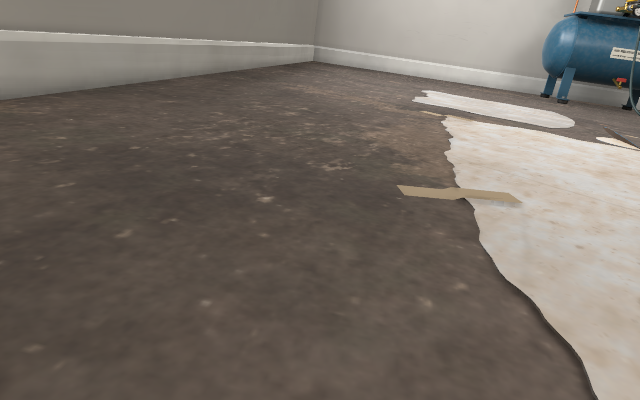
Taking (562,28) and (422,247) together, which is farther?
(562,28)

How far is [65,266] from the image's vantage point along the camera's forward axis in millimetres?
272

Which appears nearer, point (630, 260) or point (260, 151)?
point (630, 260)

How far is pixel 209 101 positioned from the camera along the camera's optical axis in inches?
35.68

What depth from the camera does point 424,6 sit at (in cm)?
276.3

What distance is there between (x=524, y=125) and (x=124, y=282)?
1.22 m

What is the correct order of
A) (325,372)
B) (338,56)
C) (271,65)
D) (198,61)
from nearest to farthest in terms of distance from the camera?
(325,372)
(198,61)
(271,65)
(338,56)

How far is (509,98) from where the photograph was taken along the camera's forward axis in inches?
84.57

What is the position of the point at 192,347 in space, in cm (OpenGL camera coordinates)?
(-6.4, -7.4, -22.0)

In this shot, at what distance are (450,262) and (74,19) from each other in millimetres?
809

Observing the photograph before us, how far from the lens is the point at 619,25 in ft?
7.29

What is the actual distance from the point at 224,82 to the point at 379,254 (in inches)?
39.84

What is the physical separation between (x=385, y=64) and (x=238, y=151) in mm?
2529

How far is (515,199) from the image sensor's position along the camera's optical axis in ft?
1.72

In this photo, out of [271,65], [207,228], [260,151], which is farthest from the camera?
[271,65]

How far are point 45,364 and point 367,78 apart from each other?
2065mm

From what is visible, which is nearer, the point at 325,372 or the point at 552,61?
the point at 325,372

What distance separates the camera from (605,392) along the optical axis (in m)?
0.23

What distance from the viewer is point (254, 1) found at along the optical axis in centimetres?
170.1

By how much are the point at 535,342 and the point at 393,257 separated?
11.6 centimetres

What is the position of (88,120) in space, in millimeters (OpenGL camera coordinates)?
(-328, 113, -622)

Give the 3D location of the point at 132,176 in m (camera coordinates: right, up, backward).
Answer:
(-0.186, 0.023, -0.436)

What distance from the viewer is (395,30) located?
2.84 m
